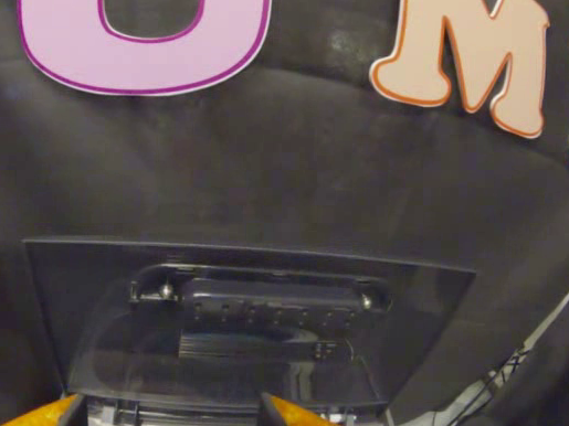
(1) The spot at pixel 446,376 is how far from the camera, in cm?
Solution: 76.5
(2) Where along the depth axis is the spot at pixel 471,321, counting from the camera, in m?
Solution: 0.633
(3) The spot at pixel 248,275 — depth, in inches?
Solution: 9.5
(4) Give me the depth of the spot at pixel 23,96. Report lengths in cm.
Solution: 31.5
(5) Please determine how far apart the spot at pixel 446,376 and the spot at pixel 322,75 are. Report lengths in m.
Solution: 0.828
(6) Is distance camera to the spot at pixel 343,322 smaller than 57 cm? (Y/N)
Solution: Y
